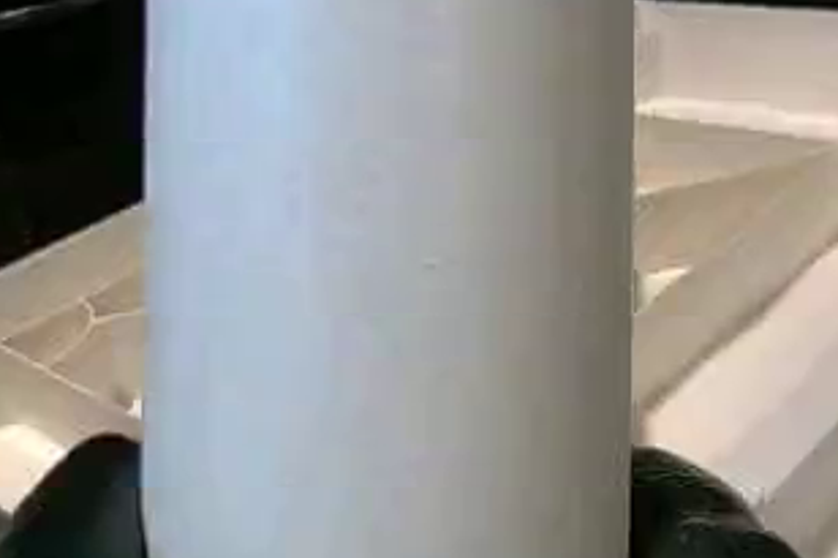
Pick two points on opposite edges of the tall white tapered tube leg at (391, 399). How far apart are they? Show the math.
Real size ≈ 3.9 cm
Endpoints: (148, 397), (627, 401)
Size in the image = √((627 - 148)² + (401 - 397)²) = 479 px
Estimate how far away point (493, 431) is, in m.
0.078
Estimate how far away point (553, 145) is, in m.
0.082
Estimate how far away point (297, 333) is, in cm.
7.9
